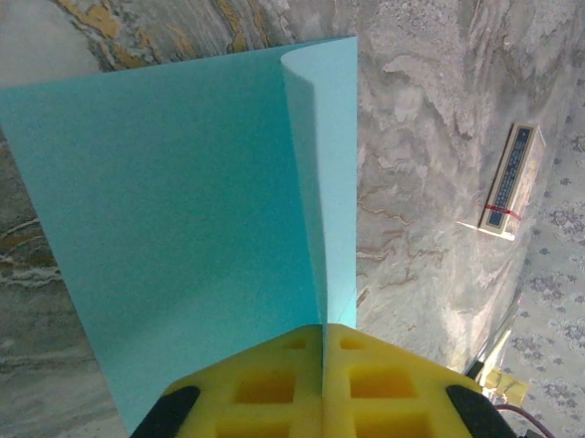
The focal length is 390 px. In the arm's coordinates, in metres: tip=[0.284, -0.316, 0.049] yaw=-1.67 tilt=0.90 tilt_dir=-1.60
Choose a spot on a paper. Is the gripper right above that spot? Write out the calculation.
Paper: at (180, 209)
Spot straight below the gripper: (235, 297)
Error right in the image ≈ -0.013 m
Error up in the image ≈ 0.032 m
Image right, in the arm's axes = (cos(yaw), sin(yaw)) = (cos(-1.67), sin(-1.67)) = (-0.099, -0.995)
Image up, in the arm's axes = (-sin(yaw), cos(yaw)) = (0.995, -0.099)
Move = error right * image right + error up * image up = -0.013 * (-0.099, -0.995) + 0.032 * (0.995, -0.099) = (0.033, 0.010) m
Goal = tip + move = (0.284, -0.316) + (0.033, 0.010) = (0.317, -0.306) m
Distance to move = sqrt(0.033^2 + 0.010^2) = 0.034 m
Lined up (within 0.02 m)? 0.034 >= 0.02, so no
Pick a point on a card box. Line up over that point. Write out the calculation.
Card box: at (509, 178)
Spot straight below the gripper: (235, 297)
Error right in the image ≈ 0.256 m
Error up in the image ≈ -0.033 m, ignoring height (the point only appears above the landing spot because of the viewpoint)
Image right, in the arm's axes = (cos(yaw), sin(yaw)) = (cos(-1.67), sin(-1.67)) = (-0.099, -0.995)
Image up, in the arm's axes = (-sin(yaw), cos(yaw)) = (0.995, -0.099)
Move = error right * image right + error up * image up = 0.256 * (-0.099, -0.995) + (-0.033) * (0.995, -0.099) = (-0.058, -0.251) m
Goal = tip + move = (0.284, -0.316) + (-0.058, -0.251) = (0.226, -0.567) m
Distance to move = sqrt((-0.058)^2 + (-0.251)^2) = 0.258 m
Already lined up (within 0.02 m)? 0.258 >= 0.02, so no
